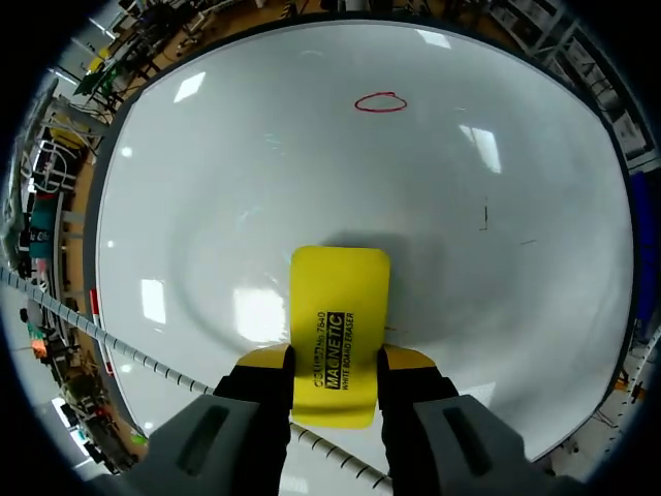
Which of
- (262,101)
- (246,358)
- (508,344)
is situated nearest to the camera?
(246,358)

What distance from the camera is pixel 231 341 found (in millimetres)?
137

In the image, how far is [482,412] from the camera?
1.62 inches

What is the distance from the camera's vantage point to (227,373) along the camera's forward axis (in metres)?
0.137

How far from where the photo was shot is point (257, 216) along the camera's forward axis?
13.8 centimetres

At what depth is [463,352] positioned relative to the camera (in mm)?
120

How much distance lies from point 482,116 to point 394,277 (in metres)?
0.155

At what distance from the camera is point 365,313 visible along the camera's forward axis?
95mm

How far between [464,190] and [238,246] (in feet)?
0.520

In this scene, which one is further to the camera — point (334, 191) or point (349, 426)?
point (334, 191)

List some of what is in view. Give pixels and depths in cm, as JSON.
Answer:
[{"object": "whiteboard", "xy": [207, 186], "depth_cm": 14.4}, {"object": "eraser", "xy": [339, 300], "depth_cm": 9.6}, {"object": "thin dark tick", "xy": [485, 215], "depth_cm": 12.2}]

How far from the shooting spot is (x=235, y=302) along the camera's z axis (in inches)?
5.40

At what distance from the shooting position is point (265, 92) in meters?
0.143

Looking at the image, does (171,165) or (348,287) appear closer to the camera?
(348,287)

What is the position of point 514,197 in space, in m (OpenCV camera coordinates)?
(0.135, -0.042, 0.119)

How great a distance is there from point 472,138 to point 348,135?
0.312ft

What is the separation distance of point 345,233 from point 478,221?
0.298 ft

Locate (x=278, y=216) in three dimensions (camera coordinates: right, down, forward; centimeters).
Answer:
(-3.7, -2.4, 13.6)
